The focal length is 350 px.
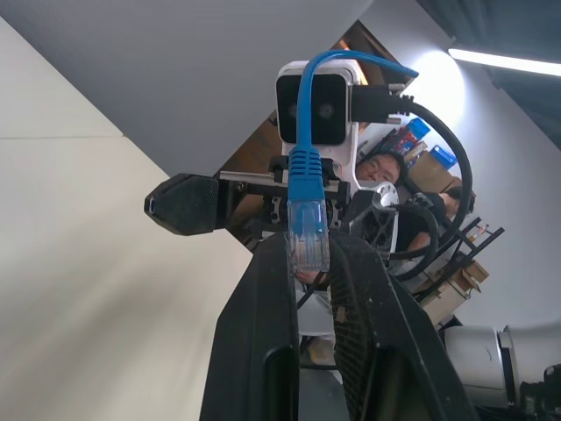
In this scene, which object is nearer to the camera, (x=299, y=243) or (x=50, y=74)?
(x=299, y=243)

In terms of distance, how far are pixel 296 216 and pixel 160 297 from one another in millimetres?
332

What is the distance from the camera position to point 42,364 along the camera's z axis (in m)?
0.243

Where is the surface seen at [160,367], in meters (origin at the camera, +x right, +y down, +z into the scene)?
(-0.111, 0.145, 0.321)

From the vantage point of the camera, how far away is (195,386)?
0.335 metres

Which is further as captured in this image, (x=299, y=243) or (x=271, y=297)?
(x=299, y=243)

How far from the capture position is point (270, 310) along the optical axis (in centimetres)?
6.4

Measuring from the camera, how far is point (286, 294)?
2.65 inches

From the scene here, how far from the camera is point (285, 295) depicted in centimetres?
6.7

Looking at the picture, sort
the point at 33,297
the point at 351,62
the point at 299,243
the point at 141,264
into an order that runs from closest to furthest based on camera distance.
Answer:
the point at 299,243
the point at 351,62
the point at 33,297
the point at 141,264

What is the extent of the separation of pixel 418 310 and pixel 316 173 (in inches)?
2.40

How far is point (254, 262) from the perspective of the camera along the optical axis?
0.079m

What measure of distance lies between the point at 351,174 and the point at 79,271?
0.905ft

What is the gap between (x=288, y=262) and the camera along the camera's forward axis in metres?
0.081

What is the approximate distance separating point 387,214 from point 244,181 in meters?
0.091

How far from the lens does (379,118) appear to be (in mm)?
196

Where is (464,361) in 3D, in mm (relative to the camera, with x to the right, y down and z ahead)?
(153, 125, 285)

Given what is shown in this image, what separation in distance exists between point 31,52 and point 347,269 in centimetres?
80.0

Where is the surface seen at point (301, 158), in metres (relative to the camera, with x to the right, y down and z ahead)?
(0.007, -0.018, 0.118)

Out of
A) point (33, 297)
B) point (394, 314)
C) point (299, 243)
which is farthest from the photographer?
point (33, 297)

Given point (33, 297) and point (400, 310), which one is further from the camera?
point (33, 297)

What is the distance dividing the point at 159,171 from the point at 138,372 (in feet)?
1.440

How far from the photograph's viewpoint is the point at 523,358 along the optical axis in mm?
264
